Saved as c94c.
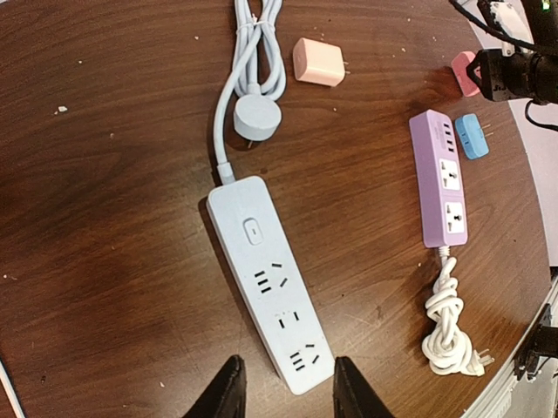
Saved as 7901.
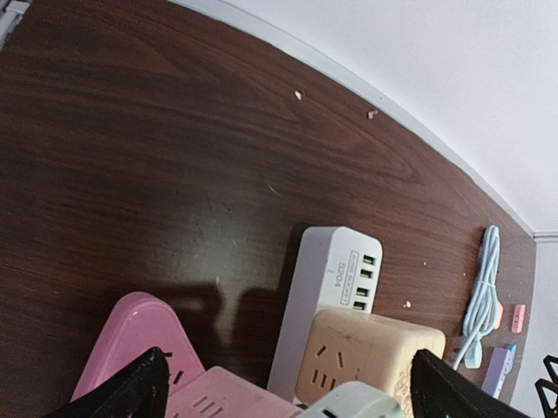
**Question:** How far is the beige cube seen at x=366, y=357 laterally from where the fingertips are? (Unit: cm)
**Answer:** Right by 3.5 centimeters

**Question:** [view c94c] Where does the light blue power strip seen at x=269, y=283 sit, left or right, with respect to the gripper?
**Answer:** Left

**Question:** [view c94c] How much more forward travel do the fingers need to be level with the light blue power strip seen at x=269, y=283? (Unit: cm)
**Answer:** Around 10.6 centimeters

